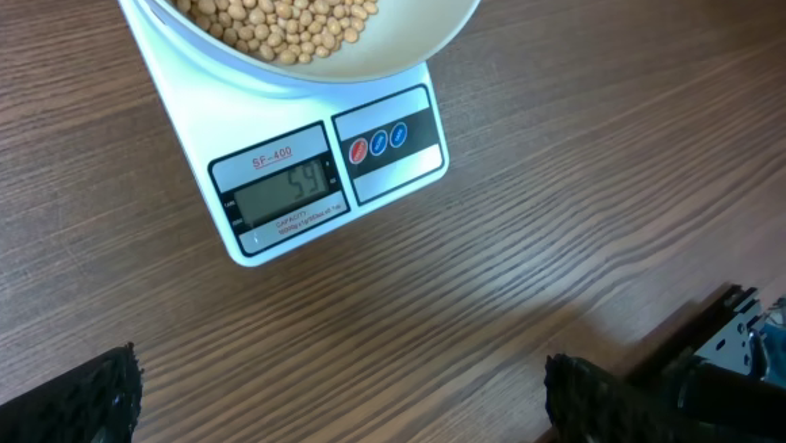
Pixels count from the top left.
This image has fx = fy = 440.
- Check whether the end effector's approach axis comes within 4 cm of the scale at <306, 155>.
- yes
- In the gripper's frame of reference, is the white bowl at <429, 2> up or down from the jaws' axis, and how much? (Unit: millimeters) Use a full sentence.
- The up/down offset of the white bowl at <429, 2> from the tool axis, in the gripper's frame, is 74 mm up.
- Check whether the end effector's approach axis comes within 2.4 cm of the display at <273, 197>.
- no
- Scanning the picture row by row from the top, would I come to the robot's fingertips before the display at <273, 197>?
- No.
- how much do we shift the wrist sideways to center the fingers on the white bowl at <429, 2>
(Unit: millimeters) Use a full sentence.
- The arm's lateral step to align the jaws with the white bowl at <429, 2> is 36 mm to the right.
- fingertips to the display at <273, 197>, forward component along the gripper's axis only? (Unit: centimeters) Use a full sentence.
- The approach depth from the fingertips to the display at <273, 197> is about 14.9 cm.
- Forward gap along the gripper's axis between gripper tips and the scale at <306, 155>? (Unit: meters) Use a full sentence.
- Along the tool axis, the scale at <306, 155> sits beyond the tool tip by 0.162 m.
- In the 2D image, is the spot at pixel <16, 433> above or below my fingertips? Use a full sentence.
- In the 2D image, the spot at pixel <16, 433> is below the fingertips.
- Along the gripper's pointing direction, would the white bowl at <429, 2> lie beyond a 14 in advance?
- no
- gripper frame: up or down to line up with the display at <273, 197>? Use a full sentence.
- In the gripper's own frame, the vertical direction toward the display at <273, 197> is down.
